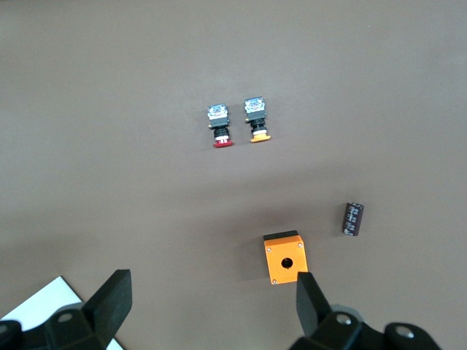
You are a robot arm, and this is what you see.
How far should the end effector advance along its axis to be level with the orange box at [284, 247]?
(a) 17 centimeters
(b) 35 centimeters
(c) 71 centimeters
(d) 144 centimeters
b

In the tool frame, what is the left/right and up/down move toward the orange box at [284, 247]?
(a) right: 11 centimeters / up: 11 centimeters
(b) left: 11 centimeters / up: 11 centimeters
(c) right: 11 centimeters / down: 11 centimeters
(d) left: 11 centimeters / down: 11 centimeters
c

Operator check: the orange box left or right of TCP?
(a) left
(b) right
b

